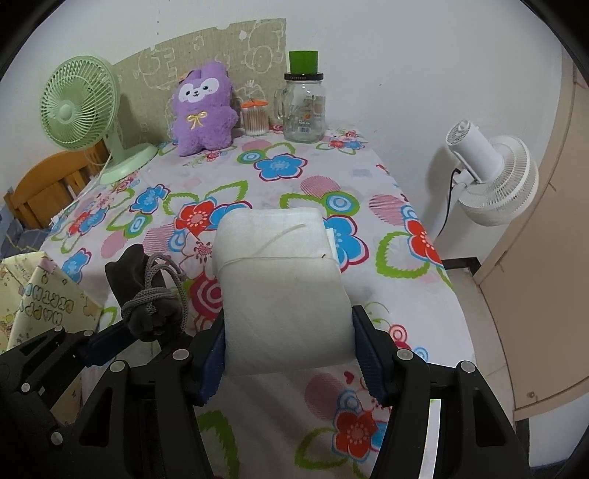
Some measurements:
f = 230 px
Prompt: Is the surface at 343,357 less than 0.24 meters away from where the picture was taken? Answer yes or no.
Response: yes

Prompt: Which has more distance from the camera: the surface at 253,69 or the surface at 235,191?
Response: Comparing how far the surface at 235,191 and the surface at 253,69 are from the camera, the farther is the surface at 253,69.

Prompt: If you measured from the camera, would the surface at 302,312 or the surface at 271,414 be closer?
Response: Of the surface at 302,312 and the surface at 271,414, the camera is closer to the surface at 302,312.

Prompt: Which sits closer to the camera, the surface at 439,134 or the surface at 331,136, in this frame?
Response: Of the two, the surface at 439,134 and the surface at 331,136, the one nearest the camera is the surface at 331,136.

Prompt: Please compute the straight-line distance between the surface at 331,136 and the surface at 302,312. Give it in m. A rough figure will do.
Response: The segment joining the surface at 331,136 and the surface at 302,312 has a length of 0.43 meters.

